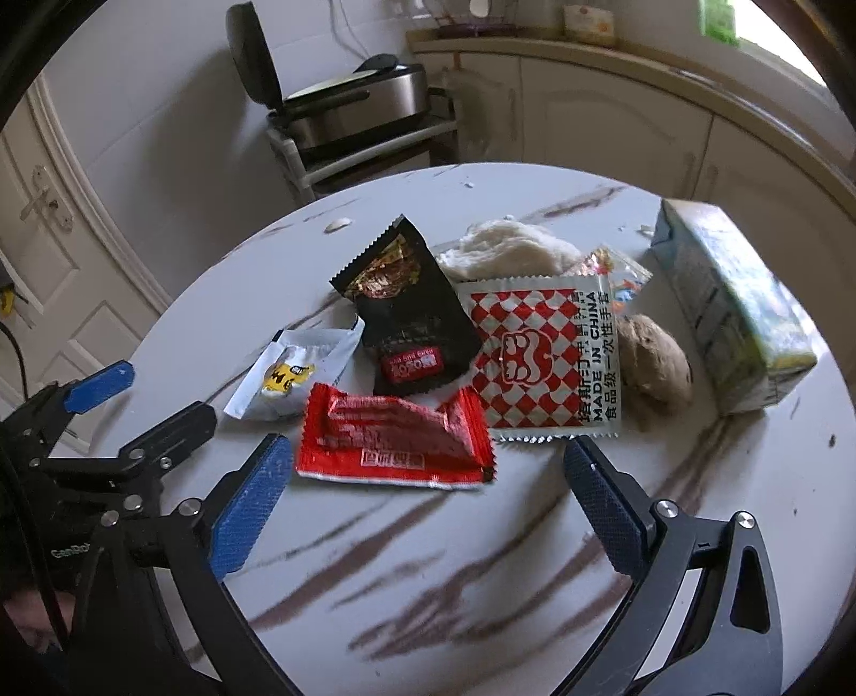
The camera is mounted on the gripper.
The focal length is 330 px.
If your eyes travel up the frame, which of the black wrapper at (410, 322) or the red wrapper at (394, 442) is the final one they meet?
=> the black wrapper
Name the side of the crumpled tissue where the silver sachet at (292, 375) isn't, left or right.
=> right
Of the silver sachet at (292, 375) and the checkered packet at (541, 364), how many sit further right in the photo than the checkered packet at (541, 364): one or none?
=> none
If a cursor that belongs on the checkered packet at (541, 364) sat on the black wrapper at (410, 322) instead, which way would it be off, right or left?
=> left
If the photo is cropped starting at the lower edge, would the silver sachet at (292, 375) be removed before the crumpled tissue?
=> yes
